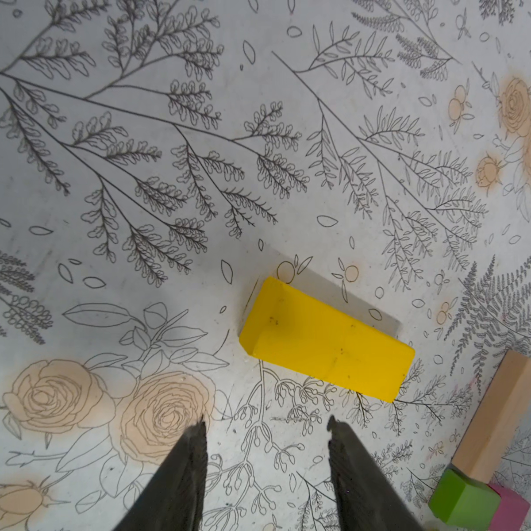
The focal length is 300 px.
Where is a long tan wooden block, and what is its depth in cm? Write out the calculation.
Location: (510, 393)
Endpoints: (468, 476), (528, 358)
Apparent size = √((528 − 468)² + (476 − 358)²) = 132 px
True size ≈ 8.7 cm
Depth = focal length × true size / apparent size = 300 × 8.7 / 132 = 19.8 cm
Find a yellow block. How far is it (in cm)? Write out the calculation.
Location: (298, 334)
Endpoints: (312, 376), (342, 313)
Apparent size = √((342 − 312)² + (376 − 313)²) = 70 px
True size ≈ 2.9 cm
Depth = focal length × true size / apparent size = 300 × 2.9 / 70 = 12.4 cm
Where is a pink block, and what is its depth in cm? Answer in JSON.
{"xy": [513, 509], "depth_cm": 24.5}
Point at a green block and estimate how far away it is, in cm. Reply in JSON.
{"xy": [463, 502], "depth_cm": 20.6}
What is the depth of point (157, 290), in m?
0.11
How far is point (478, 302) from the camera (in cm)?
19.3
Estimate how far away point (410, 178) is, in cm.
15.0
